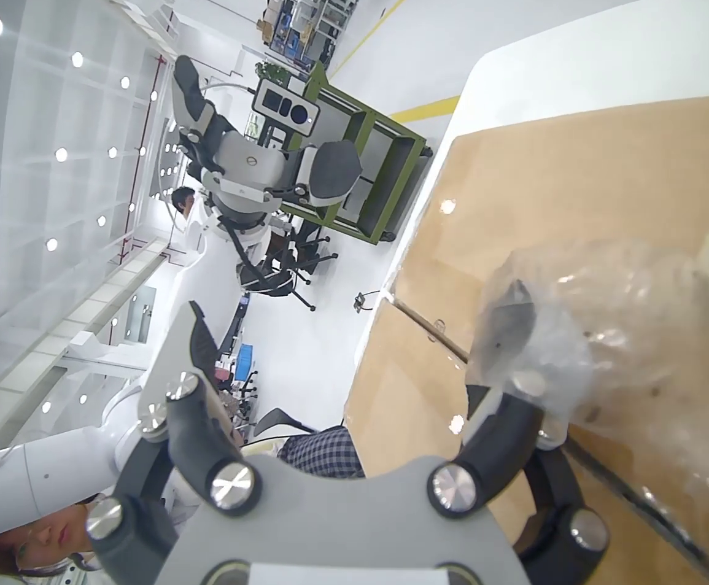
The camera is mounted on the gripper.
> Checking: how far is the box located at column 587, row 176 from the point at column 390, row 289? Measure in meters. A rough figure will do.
around 0.14 m
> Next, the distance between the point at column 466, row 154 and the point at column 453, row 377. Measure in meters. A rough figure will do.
around 0.13 m
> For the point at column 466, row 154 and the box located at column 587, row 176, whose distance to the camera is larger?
the point at column 466, row 154
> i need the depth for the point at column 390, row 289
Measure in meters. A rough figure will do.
around 0.22 m
